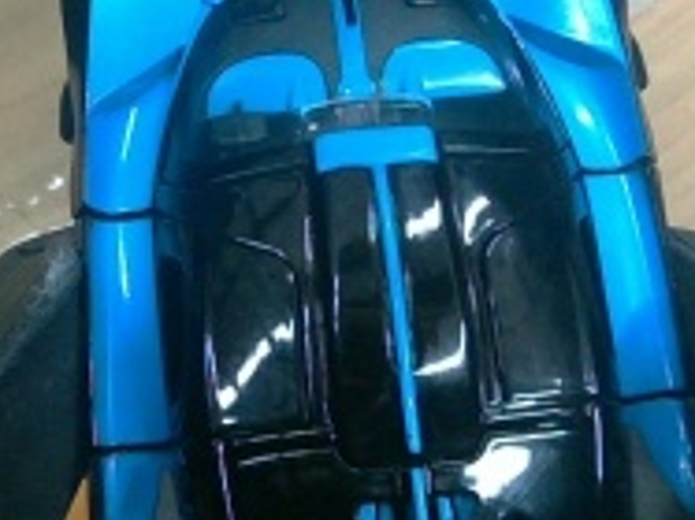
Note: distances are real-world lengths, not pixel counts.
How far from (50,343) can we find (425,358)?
37 mm

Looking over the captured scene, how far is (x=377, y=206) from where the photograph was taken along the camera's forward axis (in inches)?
3.31

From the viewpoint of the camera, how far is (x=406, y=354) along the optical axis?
81 mm

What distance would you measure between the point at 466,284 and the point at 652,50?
0.597ft

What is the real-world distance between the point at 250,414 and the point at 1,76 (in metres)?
0.182

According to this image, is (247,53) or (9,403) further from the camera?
(247,53)

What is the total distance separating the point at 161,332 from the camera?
8.4cm

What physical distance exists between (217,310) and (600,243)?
0.136 ft

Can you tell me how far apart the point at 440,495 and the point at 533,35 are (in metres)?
0.052

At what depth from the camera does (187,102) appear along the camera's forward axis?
89 mm

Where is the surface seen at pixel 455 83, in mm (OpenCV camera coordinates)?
(12, -19, 90)

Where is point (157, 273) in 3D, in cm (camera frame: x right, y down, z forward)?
(-2.0, 0.1, 8.6)

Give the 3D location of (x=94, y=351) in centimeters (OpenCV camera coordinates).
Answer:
(-2.7, 1.0, 8.4)

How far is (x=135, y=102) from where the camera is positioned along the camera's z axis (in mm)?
88

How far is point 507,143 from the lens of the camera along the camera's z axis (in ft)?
0.292

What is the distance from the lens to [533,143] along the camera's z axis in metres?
0.089

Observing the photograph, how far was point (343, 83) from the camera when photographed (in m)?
0.088

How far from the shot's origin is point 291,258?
8.4 cm
